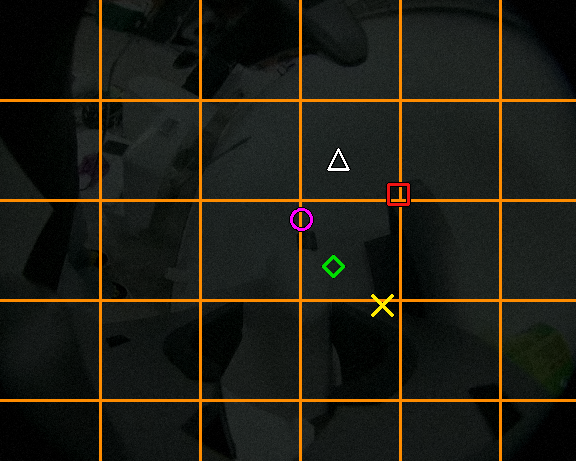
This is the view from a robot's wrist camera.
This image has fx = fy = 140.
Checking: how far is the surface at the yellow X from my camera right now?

11.8 centimeters.

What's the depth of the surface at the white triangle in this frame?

Depth: 22.0 centimeters.

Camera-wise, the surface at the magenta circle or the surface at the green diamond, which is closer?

It's the surface at the green diamond.

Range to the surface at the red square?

The surface at the red square sits about 6.4 centimeters away.

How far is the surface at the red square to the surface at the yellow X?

Roughly 11.6 centimeters.

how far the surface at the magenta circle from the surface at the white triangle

12.1 centimeters

